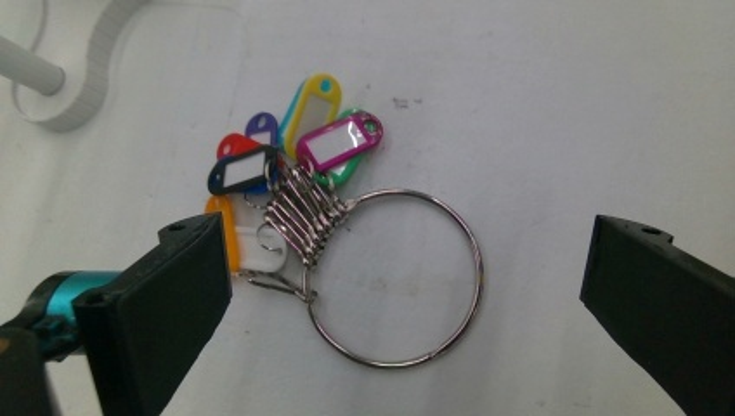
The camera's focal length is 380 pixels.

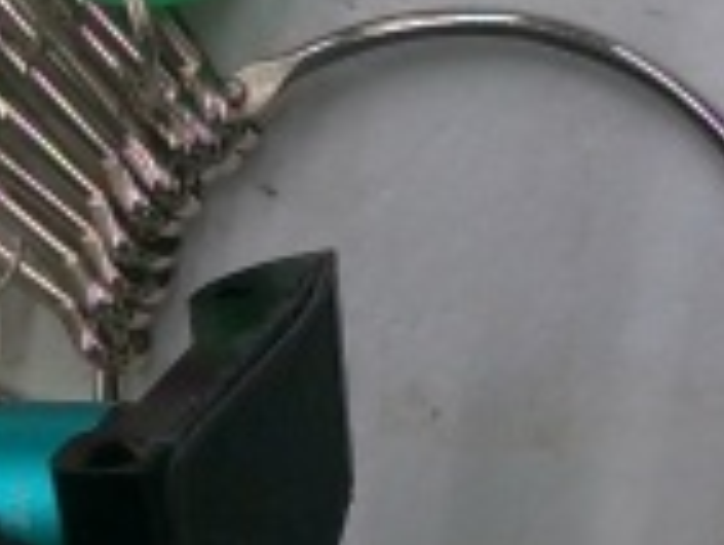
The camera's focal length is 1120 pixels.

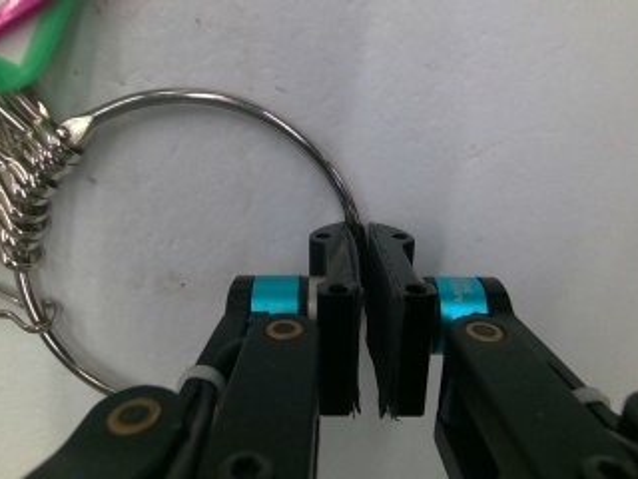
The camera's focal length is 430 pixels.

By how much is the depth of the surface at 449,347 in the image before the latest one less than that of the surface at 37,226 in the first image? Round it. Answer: 10 cm.
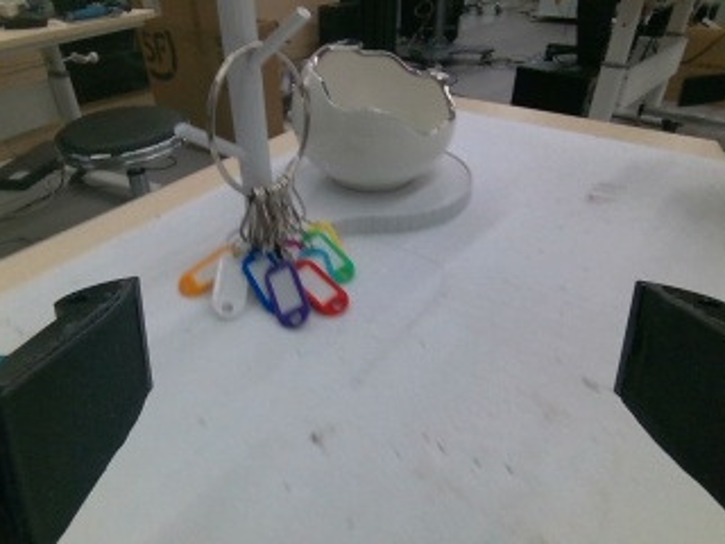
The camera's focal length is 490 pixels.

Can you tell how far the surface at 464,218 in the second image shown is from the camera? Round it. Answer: ~14 cm.
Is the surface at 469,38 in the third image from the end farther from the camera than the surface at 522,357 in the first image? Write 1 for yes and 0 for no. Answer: 0
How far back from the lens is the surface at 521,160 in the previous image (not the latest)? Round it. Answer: ~10 cm.
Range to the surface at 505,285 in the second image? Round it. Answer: ~13 cm.
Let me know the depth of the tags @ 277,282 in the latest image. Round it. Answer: ~32 cm.
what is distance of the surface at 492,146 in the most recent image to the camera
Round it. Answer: ~54 cm.
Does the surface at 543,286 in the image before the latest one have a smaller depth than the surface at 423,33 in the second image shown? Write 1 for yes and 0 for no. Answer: 1
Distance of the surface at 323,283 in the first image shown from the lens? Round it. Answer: ~19 cm.
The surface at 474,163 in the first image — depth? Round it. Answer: ~19 cm.
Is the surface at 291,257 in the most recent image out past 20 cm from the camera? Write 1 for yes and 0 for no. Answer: 1
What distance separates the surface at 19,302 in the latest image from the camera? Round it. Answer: ~31 cm.
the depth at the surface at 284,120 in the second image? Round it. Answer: ~14 cm.
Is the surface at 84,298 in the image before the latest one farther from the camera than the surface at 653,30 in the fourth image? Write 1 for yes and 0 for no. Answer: 0
